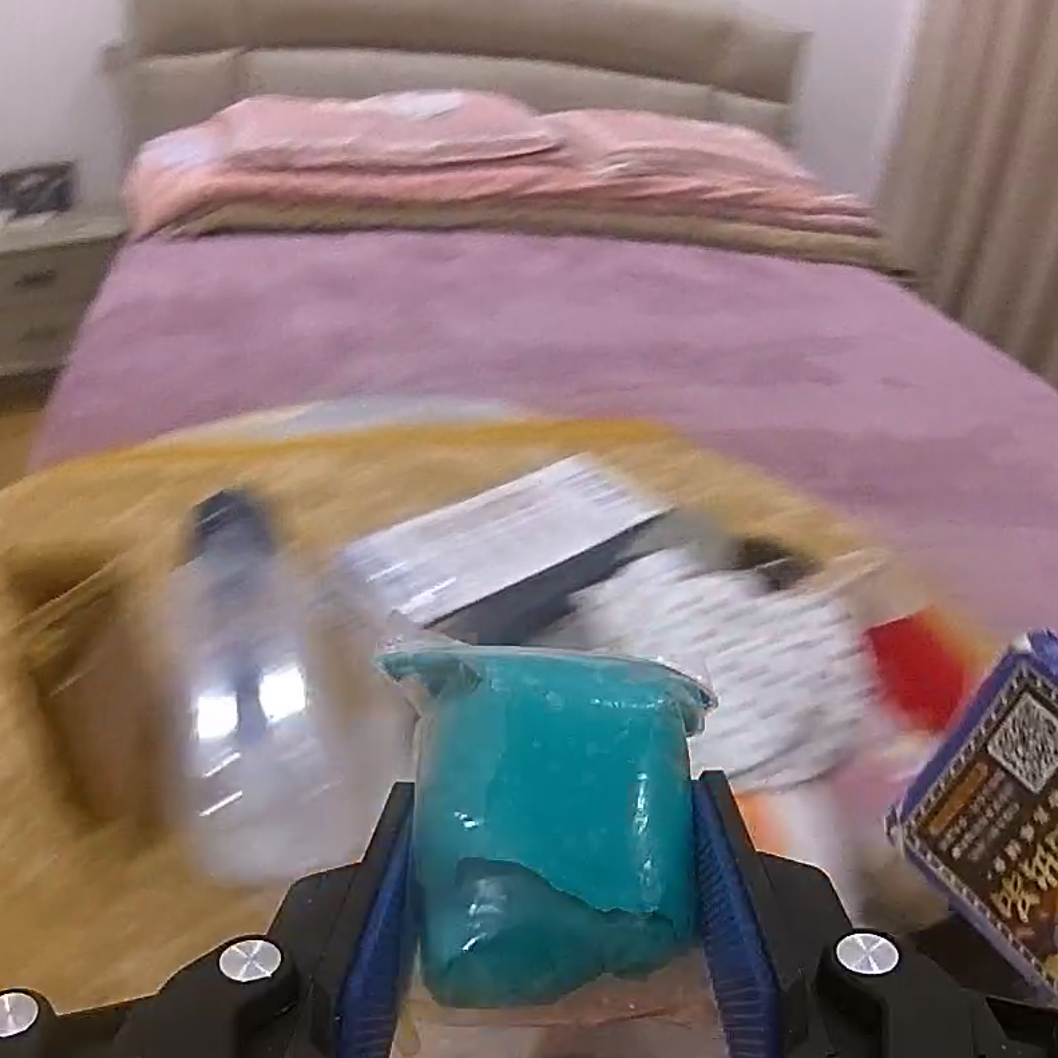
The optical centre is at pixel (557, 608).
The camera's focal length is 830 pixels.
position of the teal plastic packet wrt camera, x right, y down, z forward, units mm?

(-2, 23, 107)

